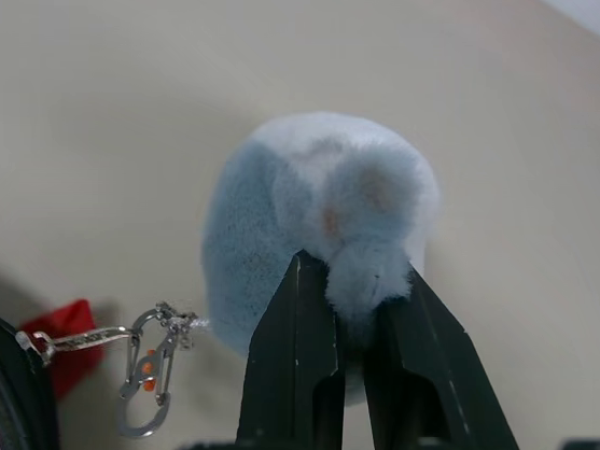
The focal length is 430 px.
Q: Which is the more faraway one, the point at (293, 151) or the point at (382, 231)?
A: point at (293, 151)
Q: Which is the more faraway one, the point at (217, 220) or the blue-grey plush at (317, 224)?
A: point at (217, 220)
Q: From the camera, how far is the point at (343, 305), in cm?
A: 6.9
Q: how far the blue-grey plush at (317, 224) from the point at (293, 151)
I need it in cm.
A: 2.3
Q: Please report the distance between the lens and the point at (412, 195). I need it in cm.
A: 7.2
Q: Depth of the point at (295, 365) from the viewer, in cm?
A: 6.2
